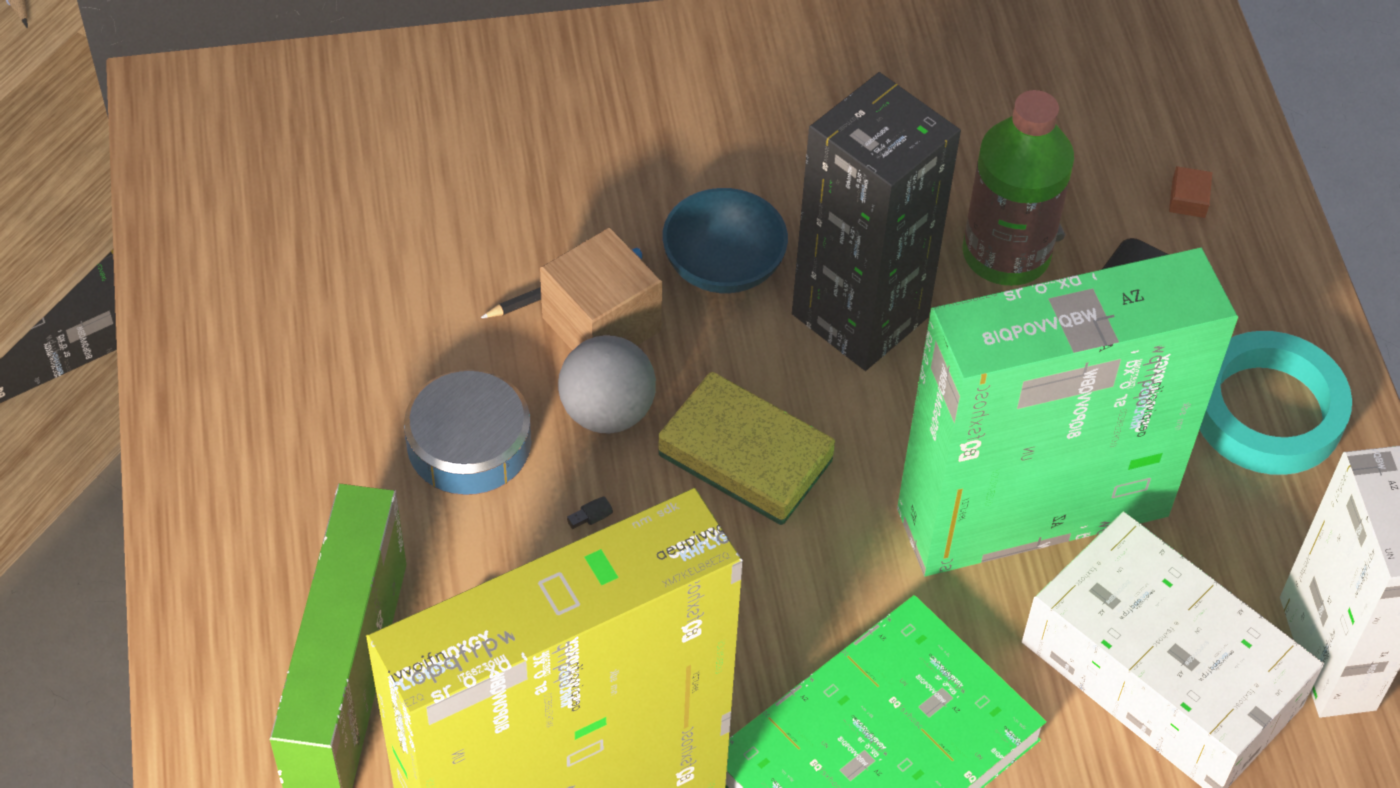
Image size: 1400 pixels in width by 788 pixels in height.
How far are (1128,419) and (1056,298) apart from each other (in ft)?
0.355

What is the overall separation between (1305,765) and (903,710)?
260 mm

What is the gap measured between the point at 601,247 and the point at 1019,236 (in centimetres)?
29.5

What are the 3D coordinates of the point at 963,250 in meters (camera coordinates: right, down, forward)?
(0.193, -0.105, 1.760)

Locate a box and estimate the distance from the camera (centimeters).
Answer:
[872, 219], 157.1 centimeters

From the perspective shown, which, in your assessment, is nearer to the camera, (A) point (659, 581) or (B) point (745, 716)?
(A) point (659, 581)

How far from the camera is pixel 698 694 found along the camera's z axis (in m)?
1.345

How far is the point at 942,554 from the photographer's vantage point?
158.5 centimetres

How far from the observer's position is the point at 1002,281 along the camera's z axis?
5.718ft

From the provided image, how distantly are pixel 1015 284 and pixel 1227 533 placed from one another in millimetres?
245

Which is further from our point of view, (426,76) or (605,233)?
(426,76)

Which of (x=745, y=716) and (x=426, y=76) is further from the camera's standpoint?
(x=426, y=76)

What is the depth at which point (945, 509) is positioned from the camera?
1537 millimetres

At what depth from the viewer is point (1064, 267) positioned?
175.7 cm

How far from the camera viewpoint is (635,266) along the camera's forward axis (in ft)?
5.482

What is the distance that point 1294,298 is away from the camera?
1746 mm

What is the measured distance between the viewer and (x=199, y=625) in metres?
1.569

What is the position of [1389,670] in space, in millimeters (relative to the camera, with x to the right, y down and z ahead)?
(432, 173, 1508)
